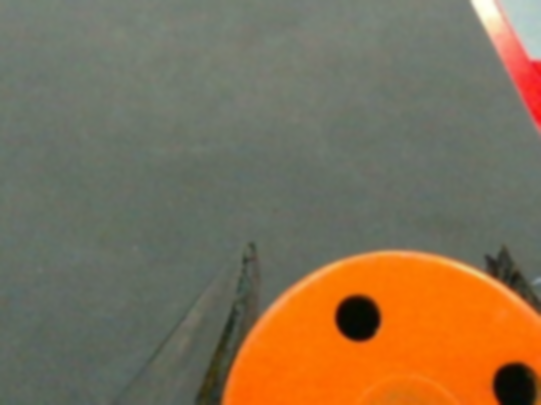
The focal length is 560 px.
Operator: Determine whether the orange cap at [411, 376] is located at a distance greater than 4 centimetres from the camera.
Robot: yes
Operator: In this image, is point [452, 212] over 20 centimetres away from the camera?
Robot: yes
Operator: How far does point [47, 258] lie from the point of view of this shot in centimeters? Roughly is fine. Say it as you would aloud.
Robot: thirty-four centimetres
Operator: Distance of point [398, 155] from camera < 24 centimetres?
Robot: no
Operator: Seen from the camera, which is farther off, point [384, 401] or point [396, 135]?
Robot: point [396, 135]
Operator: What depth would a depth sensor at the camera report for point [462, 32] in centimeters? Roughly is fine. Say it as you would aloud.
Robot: fifty centimetres
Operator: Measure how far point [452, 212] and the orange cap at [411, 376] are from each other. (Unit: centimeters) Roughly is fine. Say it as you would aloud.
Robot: thirty-one centimetres
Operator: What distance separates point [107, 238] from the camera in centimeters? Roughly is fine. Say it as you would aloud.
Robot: thirty-five centimetres
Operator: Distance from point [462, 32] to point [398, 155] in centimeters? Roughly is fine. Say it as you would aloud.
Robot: nineteen centimetres
